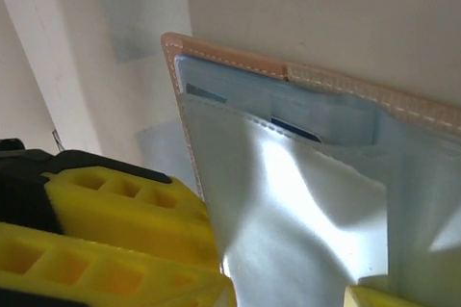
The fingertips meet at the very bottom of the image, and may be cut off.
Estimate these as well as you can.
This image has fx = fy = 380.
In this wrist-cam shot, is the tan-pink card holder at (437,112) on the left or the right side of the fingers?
Easy: right.
